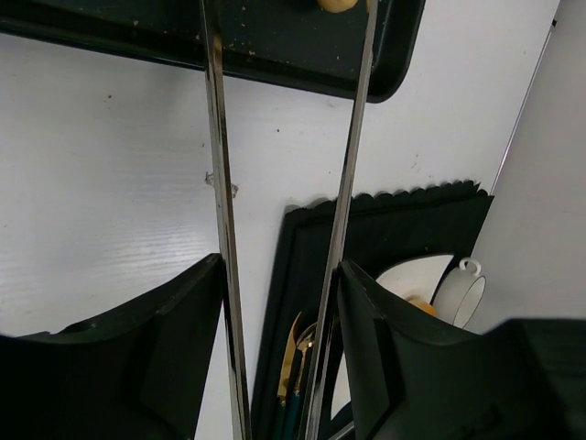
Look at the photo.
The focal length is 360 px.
Q: Were the photo reflected across its vertical midline, where would the black placemat near (394, 228) end up, left or right?
A: Left.
Q: If the hand sits mid-frame, which side of it, left or right, has less room to spare because of the black placemat near (394, 228)?
A: Right.
